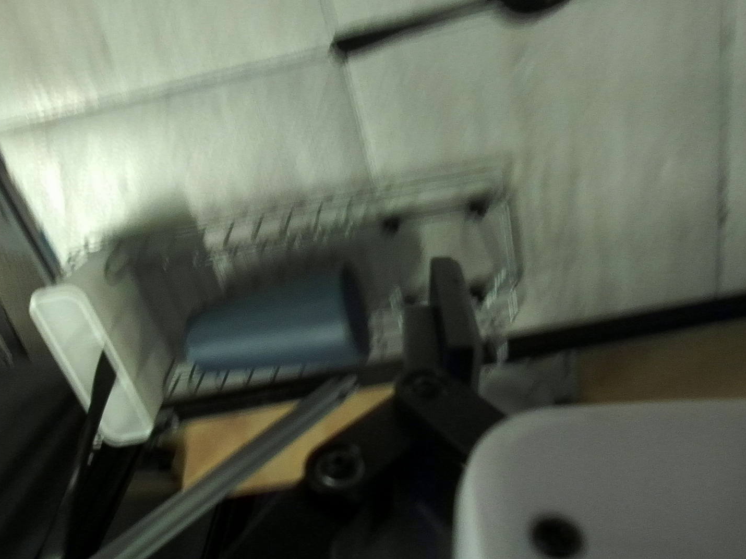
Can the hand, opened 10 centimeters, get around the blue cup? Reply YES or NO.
YES

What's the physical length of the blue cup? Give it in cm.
17.1

